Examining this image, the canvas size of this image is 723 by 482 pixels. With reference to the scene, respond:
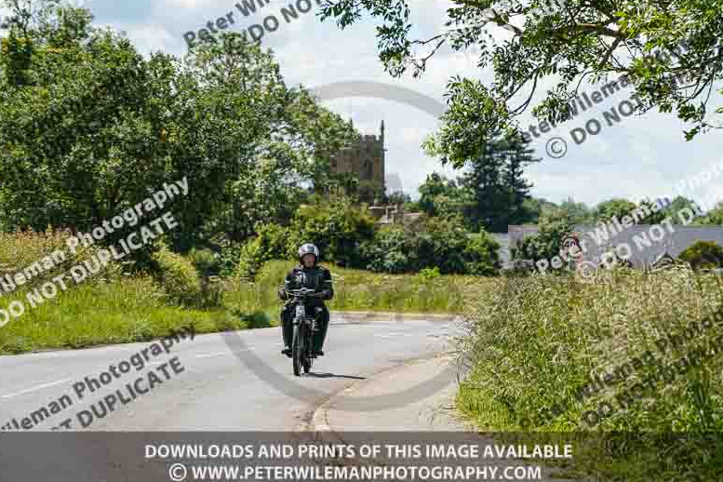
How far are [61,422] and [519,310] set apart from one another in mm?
5409

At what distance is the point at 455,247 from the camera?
53.1 meters

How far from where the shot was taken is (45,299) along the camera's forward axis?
2286cm

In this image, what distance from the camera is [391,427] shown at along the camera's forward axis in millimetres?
10367

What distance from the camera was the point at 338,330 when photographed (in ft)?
90.2

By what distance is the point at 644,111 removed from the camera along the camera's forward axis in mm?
14441

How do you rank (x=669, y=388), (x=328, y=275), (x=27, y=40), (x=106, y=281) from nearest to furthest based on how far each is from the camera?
(x=669, y=388)
(x=328, y=275)
(x=106, y=281)
(x=27, y=40)

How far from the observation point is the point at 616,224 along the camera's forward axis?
42.4 ft

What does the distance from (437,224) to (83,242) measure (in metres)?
30.2

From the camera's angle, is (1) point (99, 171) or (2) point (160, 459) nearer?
(2) point (160, 459)

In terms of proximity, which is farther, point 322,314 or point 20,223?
point 20,223

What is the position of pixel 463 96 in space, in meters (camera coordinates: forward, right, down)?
(14.66, 1.59, -2.25)

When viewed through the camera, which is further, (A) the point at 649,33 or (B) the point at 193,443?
(A) the point at 649,33

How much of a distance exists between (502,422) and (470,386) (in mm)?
1905

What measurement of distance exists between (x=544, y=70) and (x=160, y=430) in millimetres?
8196

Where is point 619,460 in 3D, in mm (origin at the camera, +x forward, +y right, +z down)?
(7977, 2182, 1855)

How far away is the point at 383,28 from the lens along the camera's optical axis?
14432 millimetres

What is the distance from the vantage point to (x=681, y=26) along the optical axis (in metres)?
11.5

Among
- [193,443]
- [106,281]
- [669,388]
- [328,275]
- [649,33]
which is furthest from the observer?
[106,281]

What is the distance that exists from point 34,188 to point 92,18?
97.2 ft

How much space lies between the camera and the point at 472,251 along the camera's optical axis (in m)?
54.0

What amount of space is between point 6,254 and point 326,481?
707 inches

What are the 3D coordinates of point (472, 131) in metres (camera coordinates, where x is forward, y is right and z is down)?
(14.73, 1.73, -1.71)
